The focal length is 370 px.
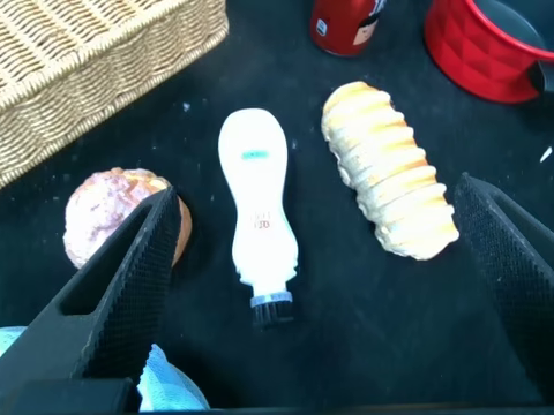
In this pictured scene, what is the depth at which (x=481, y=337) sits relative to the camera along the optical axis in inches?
10.31

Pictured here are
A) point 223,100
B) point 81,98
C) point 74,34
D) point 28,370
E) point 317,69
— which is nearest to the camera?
point 28,370

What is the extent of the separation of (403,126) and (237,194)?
13.9cm

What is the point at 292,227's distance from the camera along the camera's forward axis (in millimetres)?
276

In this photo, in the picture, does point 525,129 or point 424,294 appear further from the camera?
point 525,129

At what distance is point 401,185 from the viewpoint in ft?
0.847

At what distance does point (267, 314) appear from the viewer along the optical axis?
22.8 cm

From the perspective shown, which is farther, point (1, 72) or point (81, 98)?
point (81, 98)

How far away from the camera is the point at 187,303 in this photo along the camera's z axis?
249mm

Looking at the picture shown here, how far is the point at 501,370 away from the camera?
0.255m

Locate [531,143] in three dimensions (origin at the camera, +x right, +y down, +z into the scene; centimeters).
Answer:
(23.2, -5.8, 33.0)

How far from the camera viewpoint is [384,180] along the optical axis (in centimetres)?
26.1

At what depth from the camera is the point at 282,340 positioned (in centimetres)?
24.7

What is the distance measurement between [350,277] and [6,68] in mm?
252

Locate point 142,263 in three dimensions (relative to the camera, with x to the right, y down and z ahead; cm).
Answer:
(-3.3, 1.4, 9.3)

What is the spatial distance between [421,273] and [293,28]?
0.243 meters

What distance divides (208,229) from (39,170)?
12.8 centimetres

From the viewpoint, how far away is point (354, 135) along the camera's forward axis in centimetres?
27.4

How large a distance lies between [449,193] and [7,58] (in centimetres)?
32.0

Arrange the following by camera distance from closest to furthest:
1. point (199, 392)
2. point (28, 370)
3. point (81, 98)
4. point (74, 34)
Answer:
point (28, 370) < point (199, 392) < point (74, 34) < point (81, 98)

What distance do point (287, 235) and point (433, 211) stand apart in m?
0.104

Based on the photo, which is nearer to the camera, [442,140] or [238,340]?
[238,340]

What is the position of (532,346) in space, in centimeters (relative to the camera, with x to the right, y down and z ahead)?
(5.8, 3.1, 8.2)
